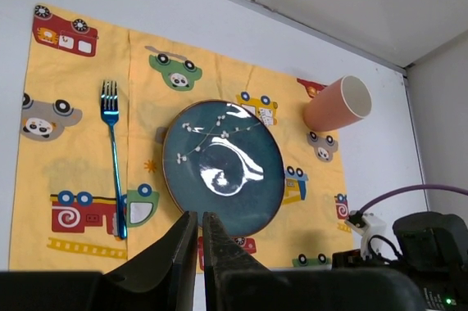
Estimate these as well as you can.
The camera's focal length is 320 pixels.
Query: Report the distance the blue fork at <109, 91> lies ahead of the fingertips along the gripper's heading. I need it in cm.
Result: 29.4
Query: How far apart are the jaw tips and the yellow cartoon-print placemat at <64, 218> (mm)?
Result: 289
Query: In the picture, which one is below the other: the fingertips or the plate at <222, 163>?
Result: the fingertips
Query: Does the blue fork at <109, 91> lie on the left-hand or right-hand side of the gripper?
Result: left
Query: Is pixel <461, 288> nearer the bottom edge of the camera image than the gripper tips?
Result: yes
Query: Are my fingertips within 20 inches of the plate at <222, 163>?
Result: yes
